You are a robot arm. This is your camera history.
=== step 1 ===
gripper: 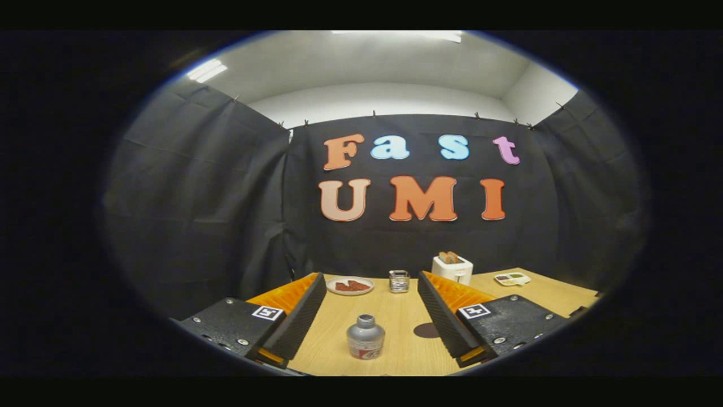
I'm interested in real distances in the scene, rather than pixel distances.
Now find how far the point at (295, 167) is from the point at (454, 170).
109.9 cm
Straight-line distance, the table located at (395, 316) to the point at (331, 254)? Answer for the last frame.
72.5 cm
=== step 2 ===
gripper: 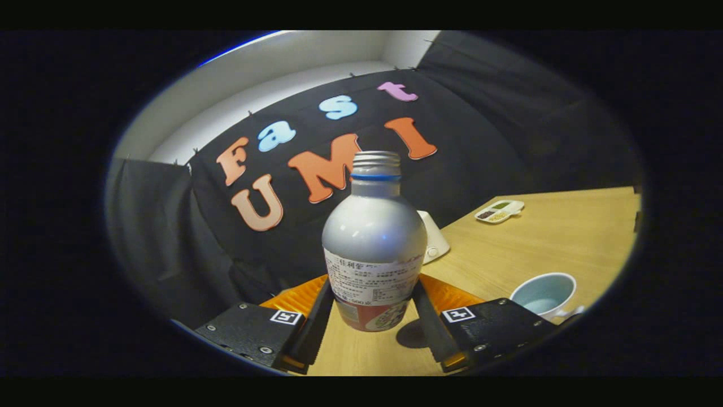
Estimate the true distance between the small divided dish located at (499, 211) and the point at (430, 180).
37.9 cm
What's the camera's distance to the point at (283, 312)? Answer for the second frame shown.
7.7 cm
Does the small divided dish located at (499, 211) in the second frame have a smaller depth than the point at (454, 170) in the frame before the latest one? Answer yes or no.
yes
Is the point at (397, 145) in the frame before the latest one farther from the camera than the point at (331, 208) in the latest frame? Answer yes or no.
yes
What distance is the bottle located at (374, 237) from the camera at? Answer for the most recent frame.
9.2 cm
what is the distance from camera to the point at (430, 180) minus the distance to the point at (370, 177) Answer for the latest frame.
71.6 cm
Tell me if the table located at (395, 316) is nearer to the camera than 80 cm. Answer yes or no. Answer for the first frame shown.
yes
